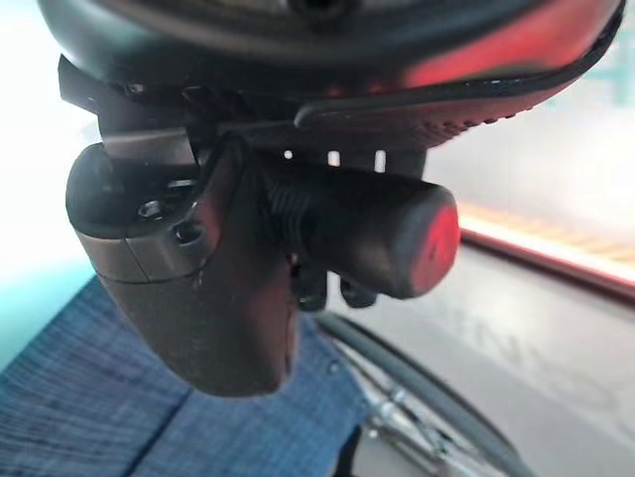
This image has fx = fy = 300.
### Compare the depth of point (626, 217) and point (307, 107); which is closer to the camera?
Closer: point (307, 107)

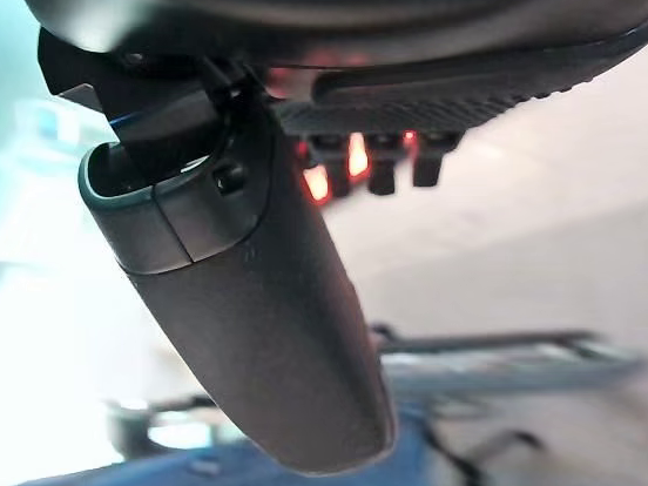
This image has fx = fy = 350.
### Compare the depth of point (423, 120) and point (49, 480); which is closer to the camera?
Closer: point (423, 120)

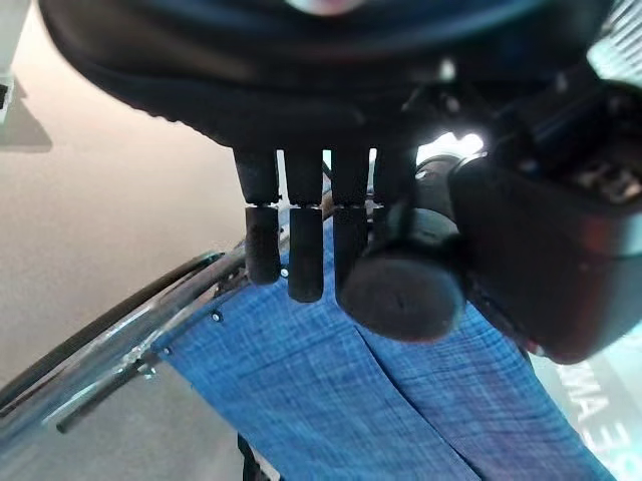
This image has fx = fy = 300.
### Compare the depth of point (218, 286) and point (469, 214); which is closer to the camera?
Closer: point (469, 214)

